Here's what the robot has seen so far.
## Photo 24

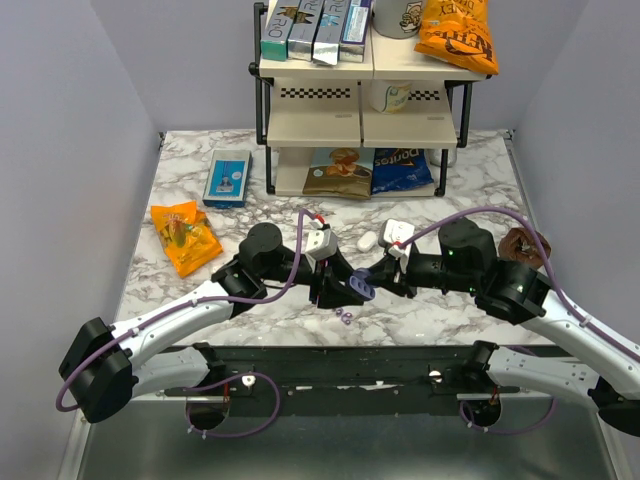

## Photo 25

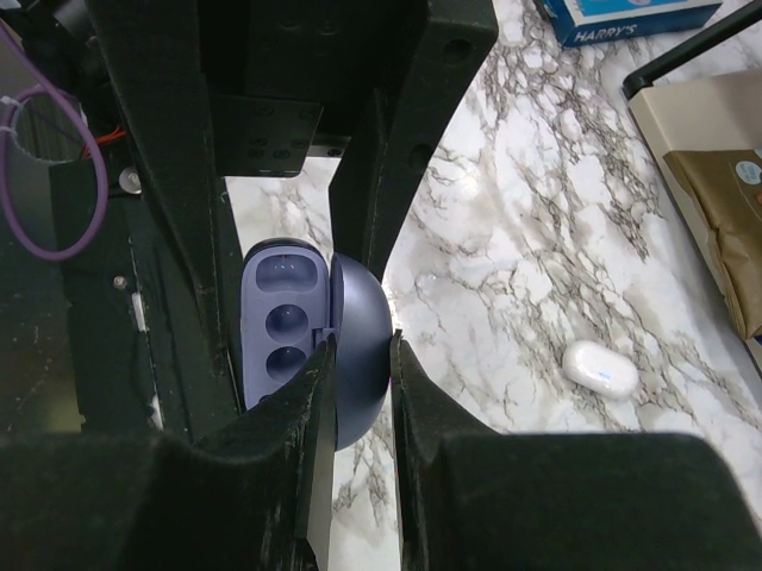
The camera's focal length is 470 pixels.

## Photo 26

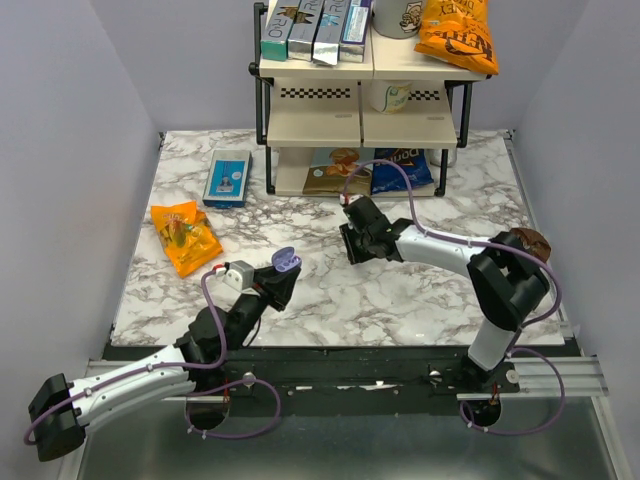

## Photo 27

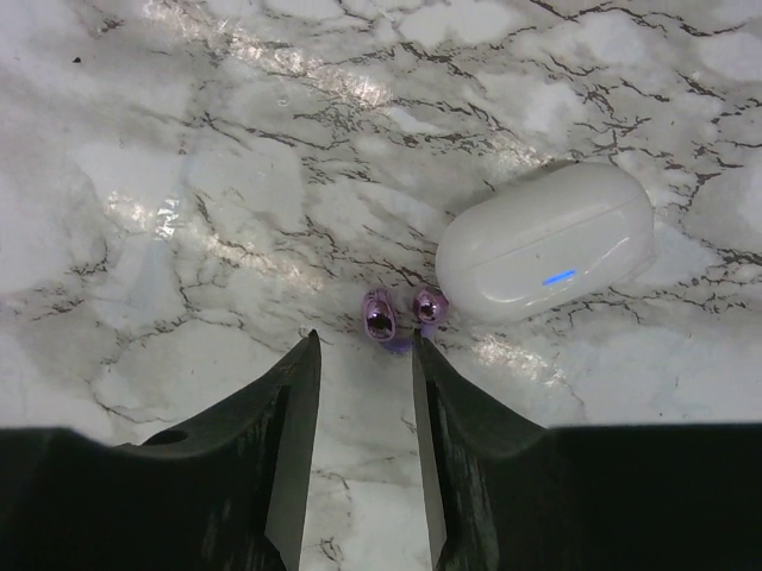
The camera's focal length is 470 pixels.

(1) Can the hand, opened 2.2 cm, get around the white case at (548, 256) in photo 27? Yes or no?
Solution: no
